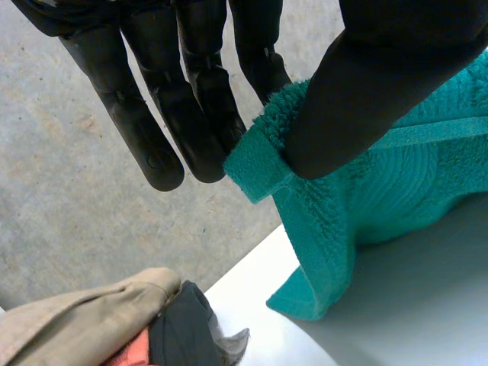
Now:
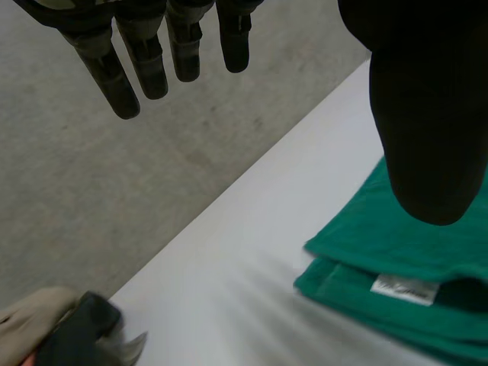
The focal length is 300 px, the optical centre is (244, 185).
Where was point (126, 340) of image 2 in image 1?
[225, 336]
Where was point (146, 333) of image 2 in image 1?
[247, 329]
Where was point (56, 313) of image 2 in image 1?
[164, 292]
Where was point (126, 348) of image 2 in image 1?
[228, 343]
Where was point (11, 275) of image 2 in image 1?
[111, 267]
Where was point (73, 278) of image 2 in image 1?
hidden
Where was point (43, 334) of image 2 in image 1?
[155, 310]
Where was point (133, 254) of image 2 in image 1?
[220, 255]
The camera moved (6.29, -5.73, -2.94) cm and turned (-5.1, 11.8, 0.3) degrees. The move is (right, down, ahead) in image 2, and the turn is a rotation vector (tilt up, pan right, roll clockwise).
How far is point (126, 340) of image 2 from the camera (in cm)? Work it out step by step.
Match in image 1: (225, 336)
Lens distortion: small
With the camera's turn undone = (225, 336) rotated by (5.1, -11.8, -0.3) degrees = (164, 309)
Shift in x = 164 - 126 = 38 px
Pixels from centre = 164 - 244 = -80 px
Depth = (focal length · move right - pixels from centre · move ahead) / shift = (300 · 6.29 - (-80) · (-2.94)) / 38 = (1887 - 235.2) / 38 = 1651.8 / 38 = 43.5 cm
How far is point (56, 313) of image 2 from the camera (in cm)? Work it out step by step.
Match in image 1: (164, 292)
Lens distortion: small
With the camera's turn undone = (164, 292) rotated by (5.1, -11.8, -0.3) degrees = (97, 270)
Shift in y = 270 - 313 = -43 px
Pixels from centre = 270 - 185 = 85 px
Depth = (focal length · move down - pixels from centre · move ahead) / shift = (300 · (-5.73) - 85 · (-2.94)) / (-43) = (-1719 - (-249.9)) / (-43) = -1469.1 / (-43) = 34.2 cm
